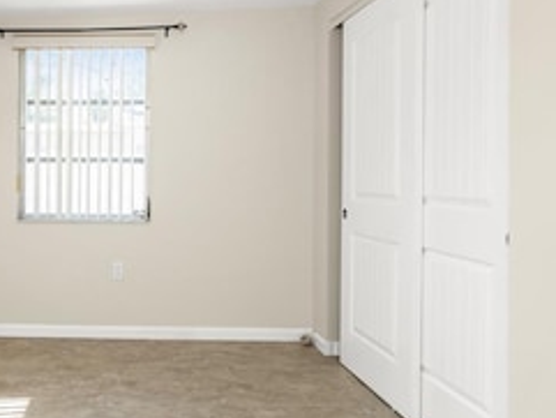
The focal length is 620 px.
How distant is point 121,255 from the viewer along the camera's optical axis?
4.40 m

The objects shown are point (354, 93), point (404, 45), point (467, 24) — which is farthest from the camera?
point (354, 93)

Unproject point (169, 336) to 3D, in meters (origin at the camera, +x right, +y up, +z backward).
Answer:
(-0.80, -0.92, -4.48)

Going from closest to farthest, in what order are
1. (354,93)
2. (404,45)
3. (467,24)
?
(467,24)
(404,45)
(354,93)

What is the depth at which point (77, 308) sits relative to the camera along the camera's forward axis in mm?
4343

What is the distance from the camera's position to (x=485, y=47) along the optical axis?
2709 mm

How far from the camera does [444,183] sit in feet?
10.0

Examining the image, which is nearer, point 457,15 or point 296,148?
point 457,15

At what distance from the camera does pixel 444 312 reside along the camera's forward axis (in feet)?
10.1

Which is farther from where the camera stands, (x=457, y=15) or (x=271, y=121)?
(x=271, y=121)

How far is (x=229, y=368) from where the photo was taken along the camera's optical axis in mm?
3917

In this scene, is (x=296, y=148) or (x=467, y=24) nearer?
(x=467, y=24)

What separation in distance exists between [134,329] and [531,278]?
2871mm

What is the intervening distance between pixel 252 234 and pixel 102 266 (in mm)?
1110

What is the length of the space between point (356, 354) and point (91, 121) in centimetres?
234

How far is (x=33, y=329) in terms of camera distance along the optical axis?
4261mm

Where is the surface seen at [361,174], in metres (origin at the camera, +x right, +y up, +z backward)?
(0.44, 0.21, -3.98)

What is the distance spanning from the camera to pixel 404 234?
342 centimetres

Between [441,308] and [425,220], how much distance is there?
0.41 meters

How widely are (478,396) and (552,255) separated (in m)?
0.87

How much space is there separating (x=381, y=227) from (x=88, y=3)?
2.31 meters

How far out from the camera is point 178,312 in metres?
4.50

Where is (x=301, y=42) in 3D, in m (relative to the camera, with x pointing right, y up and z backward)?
(0.12, 1.18, -4.56)
